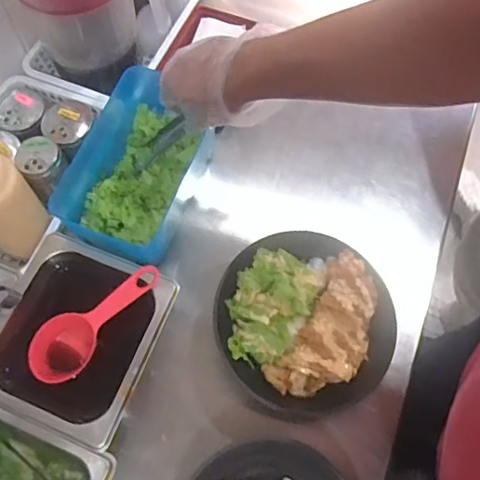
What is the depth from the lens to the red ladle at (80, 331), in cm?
56.5
